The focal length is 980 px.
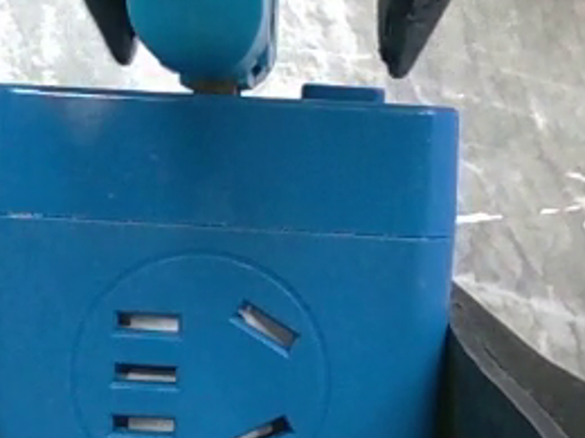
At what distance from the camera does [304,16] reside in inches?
14.82

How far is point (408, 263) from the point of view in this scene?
117 mm

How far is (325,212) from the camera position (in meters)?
0.116

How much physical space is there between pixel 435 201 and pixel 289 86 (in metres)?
0.259

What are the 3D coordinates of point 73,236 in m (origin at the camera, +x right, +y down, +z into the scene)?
(-0.026, 0.002, 0.116)

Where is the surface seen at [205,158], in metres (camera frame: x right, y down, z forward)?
(-0.010, -0.007, 0.115)

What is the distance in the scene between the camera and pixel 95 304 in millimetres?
117

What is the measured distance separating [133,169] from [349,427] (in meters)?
0.041

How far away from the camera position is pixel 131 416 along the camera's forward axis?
0.120 meters

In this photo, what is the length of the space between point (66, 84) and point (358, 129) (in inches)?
10.18

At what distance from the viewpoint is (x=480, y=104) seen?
15.20 inches

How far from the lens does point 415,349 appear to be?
11.8 cm

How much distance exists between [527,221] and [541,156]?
27 millimetres

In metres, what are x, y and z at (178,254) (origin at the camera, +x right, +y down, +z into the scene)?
(-0.014, 0.004, 0.116)

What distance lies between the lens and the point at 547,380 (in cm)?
10.4

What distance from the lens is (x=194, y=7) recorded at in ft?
0.372

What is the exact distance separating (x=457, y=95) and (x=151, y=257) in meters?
0.285

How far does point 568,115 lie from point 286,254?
301 mm
